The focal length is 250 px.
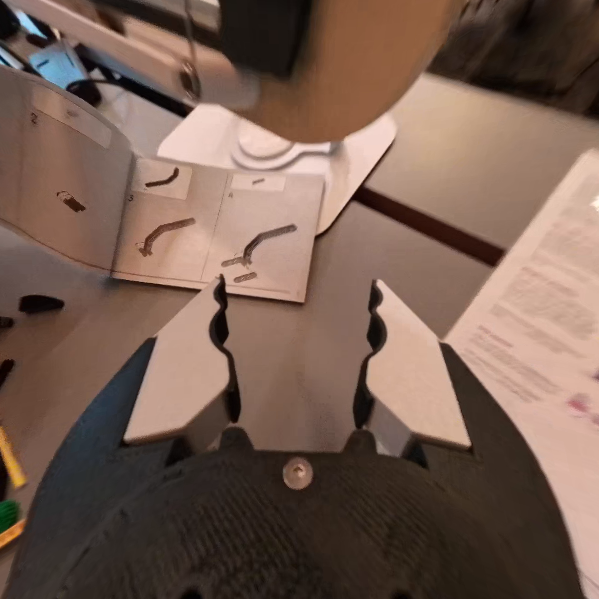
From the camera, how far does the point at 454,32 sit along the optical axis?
1.29 metres

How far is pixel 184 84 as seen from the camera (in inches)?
3.81

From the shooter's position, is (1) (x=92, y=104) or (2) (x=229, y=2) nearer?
(2) (x=229, y=2)

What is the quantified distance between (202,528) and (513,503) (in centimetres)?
5.9

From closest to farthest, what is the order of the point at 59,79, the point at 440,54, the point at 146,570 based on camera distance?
1. the point at 146,570
2. the point at 59,79
3. the point at 440,54

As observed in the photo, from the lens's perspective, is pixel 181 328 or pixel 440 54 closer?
pixel 181 328

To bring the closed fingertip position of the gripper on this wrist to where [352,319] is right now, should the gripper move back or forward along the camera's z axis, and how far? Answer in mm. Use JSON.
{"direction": "forward", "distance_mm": 46}

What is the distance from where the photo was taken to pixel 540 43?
1189 mm

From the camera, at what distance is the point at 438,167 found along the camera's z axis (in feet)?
0.76

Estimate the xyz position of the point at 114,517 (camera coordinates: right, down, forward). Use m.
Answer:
(-0.032, 0.038, 0.044)

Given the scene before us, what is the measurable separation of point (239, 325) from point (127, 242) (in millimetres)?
153

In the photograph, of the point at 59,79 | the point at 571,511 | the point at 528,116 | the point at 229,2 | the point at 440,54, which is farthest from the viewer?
the point at 440,54

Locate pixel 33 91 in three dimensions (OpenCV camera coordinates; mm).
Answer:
(-201, -158, 191)

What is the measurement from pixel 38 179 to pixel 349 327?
0.27 m

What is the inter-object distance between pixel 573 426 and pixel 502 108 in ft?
0.92

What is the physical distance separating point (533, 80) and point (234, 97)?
173.7 centimetres

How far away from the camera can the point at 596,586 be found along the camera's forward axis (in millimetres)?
133

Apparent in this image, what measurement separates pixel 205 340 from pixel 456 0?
0.377 feet

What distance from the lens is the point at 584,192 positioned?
0.671 feet

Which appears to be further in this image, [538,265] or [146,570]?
[538,265]

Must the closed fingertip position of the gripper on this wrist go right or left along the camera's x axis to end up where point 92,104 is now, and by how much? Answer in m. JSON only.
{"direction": "left", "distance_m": 0.275}

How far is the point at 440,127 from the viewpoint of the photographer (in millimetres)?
247

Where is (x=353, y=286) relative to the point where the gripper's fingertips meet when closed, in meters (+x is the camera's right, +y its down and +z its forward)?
(0.044, 0.004, 0.055)

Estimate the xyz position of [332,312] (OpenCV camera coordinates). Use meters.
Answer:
(0.027, 0.011, 0.203)

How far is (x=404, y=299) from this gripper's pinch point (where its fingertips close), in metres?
0.10

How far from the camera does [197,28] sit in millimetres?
94

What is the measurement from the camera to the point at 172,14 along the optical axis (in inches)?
3.80
